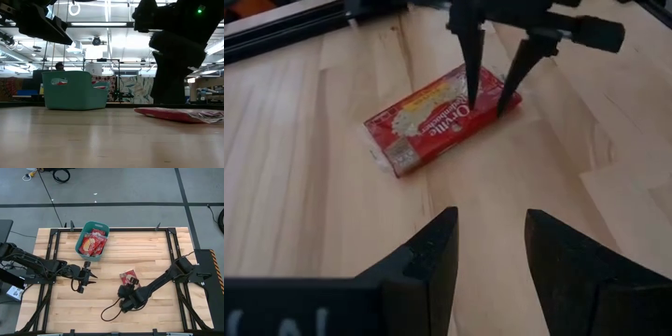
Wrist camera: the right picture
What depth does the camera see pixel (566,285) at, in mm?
71 mm.
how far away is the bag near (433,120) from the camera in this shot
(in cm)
34.0 cm.
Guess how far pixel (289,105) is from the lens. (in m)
0.457 m.
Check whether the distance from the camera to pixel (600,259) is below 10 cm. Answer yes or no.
Yes.
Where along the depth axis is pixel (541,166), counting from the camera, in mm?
293 mm.
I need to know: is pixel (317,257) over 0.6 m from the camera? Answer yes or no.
No.
